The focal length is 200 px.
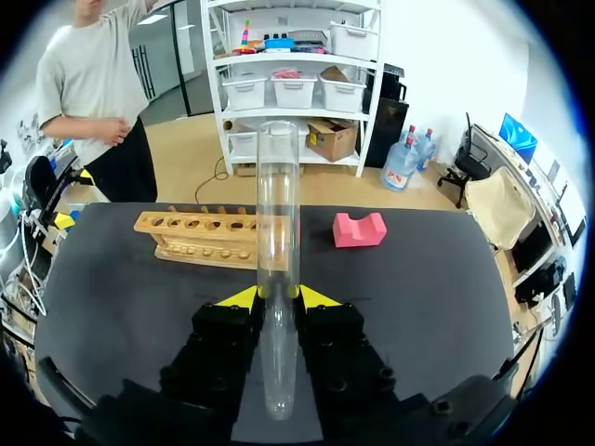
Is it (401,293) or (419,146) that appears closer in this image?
(401,293)

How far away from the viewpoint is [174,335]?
0.209m

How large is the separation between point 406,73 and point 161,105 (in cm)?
378.3

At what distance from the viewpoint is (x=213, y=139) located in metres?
2.151

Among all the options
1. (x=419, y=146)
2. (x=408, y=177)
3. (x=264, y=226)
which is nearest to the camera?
(x=264, y=226)

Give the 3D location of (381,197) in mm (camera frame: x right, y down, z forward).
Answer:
(793, -157, 1477)

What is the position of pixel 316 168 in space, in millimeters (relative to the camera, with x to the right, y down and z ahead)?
(281, -429, 1708)

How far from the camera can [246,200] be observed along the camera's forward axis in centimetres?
147.3

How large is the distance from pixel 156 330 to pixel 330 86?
1.411 m

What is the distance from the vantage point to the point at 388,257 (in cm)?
29.6

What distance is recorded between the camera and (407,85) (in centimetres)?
130.1

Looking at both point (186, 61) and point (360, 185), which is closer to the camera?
point (360, 185)

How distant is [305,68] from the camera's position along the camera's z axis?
1311 mm

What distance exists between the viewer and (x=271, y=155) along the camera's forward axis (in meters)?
0.101

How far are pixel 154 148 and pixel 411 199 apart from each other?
3109 millimetres

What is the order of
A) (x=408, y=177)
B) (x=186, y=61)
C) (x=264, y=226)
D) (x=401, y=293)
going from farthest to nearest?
(x=186, y=61), (x=408, y=177), (x=401, y=293), (x=264, y=226)

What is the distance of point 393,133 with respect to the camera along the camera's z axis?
4.704 ft

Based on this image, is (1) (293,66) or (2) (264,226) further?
(1) (293,66)

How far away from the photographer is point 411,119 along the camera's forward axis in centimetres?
157.3

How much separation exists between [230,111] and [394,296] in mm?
1435

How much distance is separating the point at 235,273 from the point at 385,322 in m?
0.235

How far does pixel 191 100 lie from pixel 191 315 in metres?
3.583

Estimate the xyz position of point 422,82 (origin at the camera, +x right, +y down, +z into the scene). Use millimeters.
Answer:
(1340, -1313, 1214)
